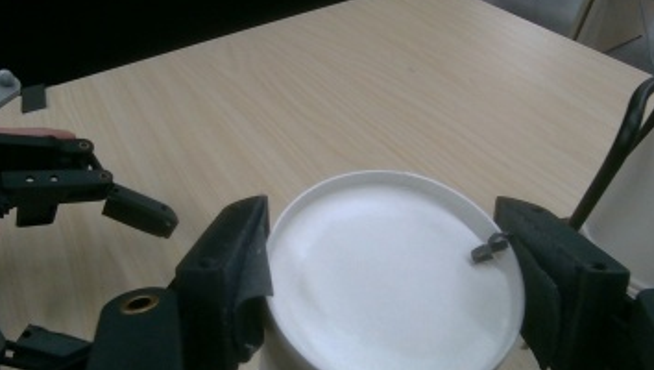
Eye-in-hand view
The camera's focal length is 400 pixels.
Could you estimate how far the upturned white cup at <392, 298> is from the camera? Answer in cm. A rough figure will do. 8 cm
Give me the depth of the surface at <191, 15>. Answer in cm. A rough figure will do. 58 cm
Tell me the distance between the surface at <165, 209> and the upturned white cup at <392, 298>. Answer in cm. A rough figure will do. 20 cm
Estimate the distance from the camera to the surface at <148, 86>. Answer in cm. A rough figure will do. 42 cm
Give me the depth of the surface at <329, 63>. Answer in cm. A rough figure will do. 44 cm
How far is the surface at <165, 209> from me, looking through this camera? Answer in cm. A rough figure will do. 25 cm
